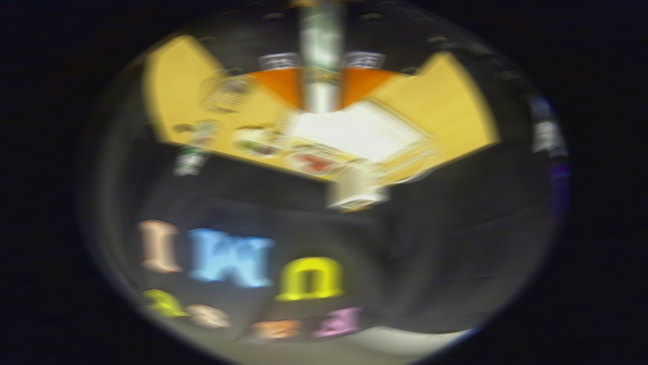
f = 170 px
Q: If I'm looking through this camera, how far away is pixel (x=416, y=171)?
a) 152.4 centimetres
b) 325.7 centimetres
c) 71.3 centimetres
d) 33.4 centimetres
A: c
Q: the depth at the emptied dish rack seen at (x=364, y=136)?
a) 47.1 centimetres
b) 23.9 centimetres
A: a
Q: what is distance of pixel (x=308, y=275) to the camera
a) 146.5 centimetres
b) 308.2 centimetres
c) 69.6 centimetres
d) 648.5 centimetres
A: c
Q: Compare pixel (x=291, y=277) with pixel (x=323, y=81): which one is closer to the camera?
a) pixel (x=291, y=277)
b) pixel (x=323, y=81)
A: b
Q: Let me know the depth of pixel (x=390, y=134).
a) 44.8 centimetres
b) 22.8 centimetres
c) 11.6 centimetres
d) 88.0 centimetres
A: a
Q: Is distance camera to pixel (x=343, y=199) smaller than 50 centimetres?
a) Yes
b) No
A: b
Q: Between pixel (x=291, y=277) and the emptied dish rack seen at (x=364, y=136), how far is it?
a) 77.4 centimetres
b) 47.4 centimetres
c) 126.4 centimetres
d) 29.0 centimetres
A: a
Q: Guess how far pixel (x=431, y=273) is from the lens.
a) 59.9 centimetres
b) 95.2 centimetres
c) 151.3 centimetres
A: a
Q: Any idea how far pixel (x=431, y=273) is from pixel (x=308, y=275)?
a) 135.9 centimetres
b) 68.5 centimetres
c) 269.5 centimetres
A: b
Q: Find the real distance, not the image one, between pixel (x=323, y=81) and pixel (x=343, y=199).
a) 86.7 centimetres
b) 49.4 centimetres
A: b
